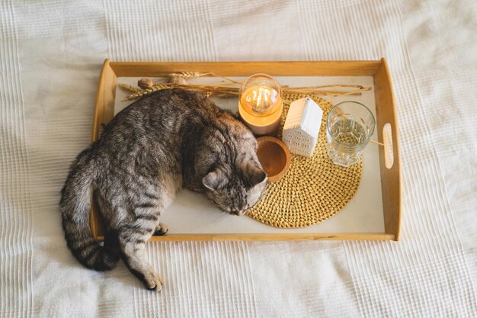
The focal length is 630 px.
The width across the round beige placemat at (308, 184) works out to 215 mm.
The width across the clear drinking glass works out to 74 mm.
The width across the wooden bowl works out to 72 mm.
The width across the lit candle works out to 70 mm.
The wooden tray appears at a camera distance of 1084 mm.
